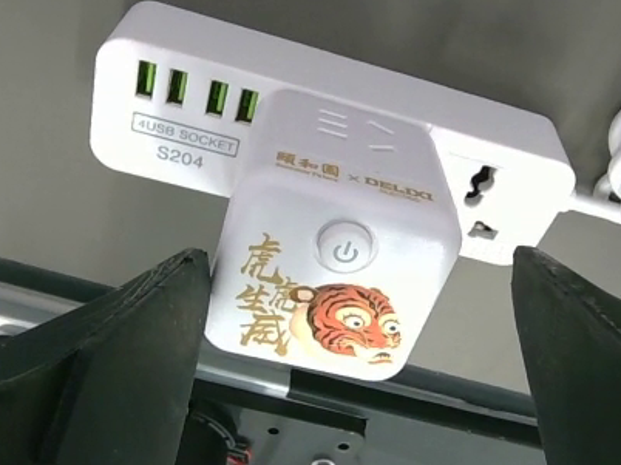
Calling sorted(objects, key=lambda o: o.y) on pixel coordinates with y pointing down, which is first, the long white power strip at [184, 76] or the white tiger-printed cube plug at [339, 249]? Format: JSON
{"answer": "the long white power strip"}
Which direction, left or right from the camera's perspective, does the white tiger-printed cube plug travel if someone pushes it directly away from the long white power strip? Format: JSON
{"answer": "right"}
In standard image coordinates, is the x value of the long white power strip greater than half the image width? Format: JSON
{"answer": "no"}
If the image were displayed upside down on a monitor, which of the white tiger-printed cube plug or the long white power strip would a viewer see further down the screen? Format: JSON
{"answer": "the long white power strip"}
